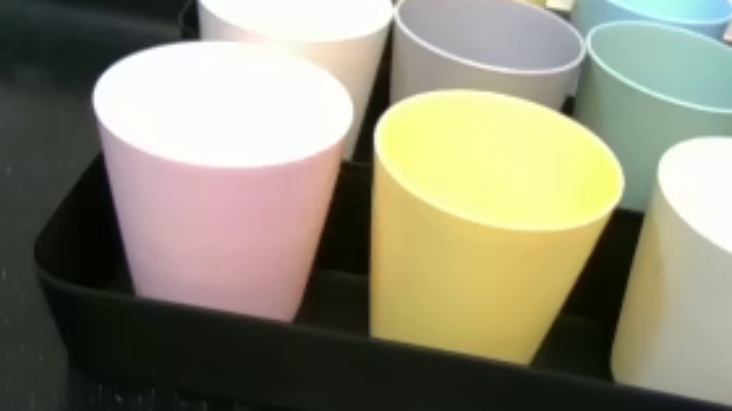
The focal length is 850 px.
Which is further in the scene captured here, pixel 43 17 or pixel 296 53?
pixel 43 17

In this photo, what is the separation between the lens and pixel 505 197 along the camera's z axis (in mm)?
289

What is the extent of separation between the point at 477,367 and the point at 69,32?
33.1 cm

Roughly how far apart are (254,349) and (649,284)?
124 mm

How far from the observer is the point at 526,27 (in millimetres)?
357

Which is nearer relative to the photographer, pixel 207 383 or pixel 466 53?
pixel 207 383

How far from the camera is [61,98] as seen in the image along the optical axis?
41.7 cm

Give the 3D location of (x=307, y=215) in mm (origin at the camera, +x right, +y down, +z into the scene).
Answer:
(-18, 4, 260)

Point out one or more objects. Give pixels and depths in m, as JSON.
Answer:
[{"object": "tray", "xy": [435, 401], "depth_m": 0.262}]

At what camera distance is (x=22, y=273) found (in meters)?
0.313

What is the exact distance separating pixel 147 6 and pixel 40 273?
0.911ft

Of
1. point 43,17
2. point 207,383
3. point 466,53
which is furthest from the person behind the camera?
point 43,17

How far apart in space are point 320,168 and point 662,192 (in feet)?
0.336

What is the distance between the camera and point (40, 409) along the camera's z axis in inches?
10.33

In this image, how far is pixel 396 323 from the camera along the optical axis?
265mm

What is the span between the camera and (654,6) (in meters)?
0.421

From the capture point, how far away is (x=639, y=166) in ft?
1.086

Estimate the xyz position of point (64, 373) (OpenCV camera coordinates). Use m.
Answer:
(-0.098, 0.055, 0.276)
